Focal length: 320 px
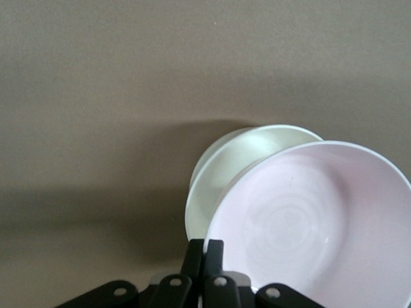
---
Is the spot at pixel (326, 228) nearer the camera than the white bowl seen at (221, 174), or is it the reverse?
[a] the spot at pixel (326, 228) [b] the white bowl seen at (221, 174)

[a] the spot at pixel (326, 228)

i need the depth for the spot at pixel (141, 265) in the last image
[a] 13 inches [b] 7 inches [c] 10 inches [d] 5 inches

[c] 10 inches

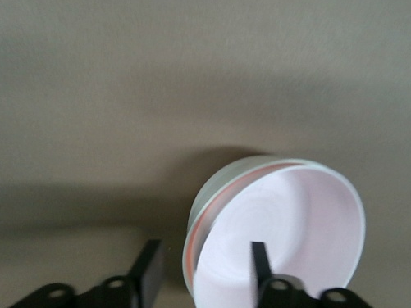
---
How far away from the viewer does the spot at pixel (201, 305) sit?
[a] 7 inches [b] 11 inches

[a] 7 inches

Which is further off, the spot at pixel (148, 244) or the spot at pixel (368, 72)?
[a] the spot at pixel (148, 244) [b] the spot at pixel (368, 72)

[b] the spot at pixel (368, 72)

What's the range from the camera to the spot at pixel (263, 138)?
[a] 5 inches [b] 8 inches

[b] 8 inches

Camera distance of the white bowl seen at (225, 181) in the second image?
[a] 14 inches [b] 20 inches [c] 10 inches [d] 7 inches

[d] 7 inches

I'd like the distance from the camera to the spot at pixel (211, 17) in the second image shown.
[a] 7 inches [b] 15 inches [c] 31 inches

[a] 7 inches

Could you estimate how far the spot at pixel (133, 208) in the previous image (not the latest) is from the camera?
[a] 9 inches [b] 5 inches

[a] 9 inches

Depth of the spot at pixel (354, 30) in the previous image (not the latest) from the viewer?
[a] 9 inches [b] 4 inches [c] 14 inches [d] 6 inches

[a] 9 inches

